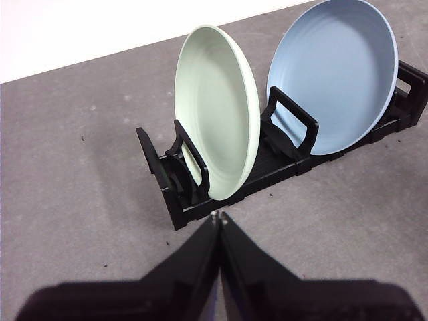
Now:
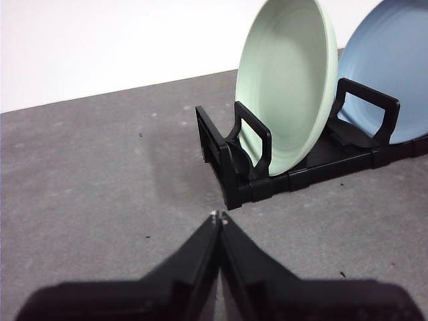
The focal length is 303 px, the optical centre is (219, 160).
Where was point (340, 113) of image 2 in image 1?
[273, 114]
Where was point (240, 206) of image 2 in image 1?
[186, 225]
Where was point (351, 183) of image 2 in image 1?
[278, 193]
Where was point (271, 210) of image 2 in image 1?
hidden
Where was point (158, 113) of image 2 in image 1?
[97, 106]
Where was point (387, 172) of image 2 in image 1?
[308, 178]
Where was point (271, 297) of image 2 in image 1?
on the gripper
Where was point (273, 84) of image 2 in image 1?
[208, 103]
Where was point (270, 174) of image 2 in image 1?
[210, 196]
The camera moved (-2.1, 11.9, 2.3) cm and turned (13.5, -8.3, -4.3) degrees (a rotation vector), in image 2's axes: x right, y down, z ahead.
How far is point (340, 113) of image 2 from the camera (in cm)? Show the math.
Match in image 1: (273, 114)
Lens distortion: small
Corrected for the turn = (273, 114) rotated by (-13.5, 8.3, 4.3) degrees = (320, 191)
Shift in y = 191 - 113 = 78 px
Pixels from centre = 191 - 160 = 31 px
Depth = (focal length * move down - pixels from centre * move ahead) / shift = (303 * 11.9 - 31 * 2.3) / 78 = (3605.7 - 71.3) / 78 = 3534.4 / 78 = 45.3 cm
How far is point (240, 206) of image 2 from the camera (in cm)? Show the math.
Match in image 1: (186, 225)
Lens distortion: small
Corrected for the turn = (186, 225) rotated by (-13.5, 8.3, 4.3) degrees = (221, 303)
Shift in y = 303 - 206 = 97 px
Pixels from centre = 303 - 160 = 143 px
Depth = (focal length * move down - pixels from centre * move ahead) / shift = (303 * 11.9 - 143 * 2.3) / 97 = (3605.7 - 328.9) / 97 = 3276.8 / 97 = 33.8 cm
